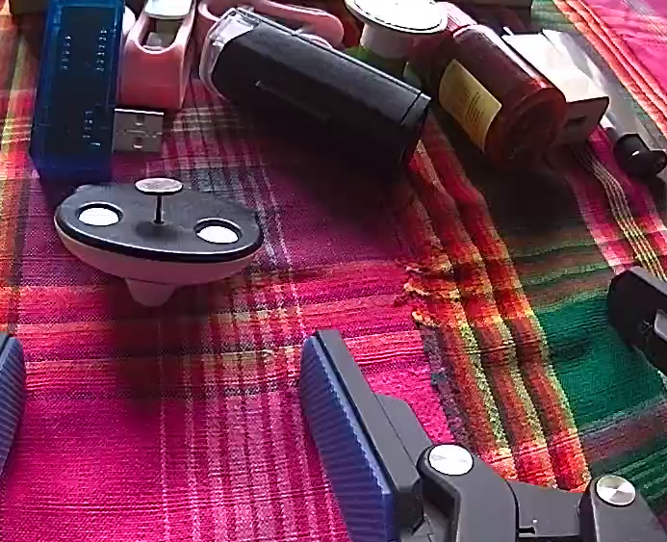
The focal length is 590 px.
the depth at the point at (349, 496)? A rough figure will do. About 9 cm from the camera.
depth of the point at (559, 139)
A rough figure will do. Approximately 20 cm.
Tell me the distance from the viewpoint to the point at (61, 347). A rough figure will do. About 12 cm.
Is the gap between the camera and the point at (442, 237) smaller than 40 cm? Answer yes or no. yes
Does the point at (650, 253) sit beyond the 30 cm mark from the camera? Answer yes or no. no
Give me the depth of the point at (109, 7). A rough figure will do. Approximately 15 cm.
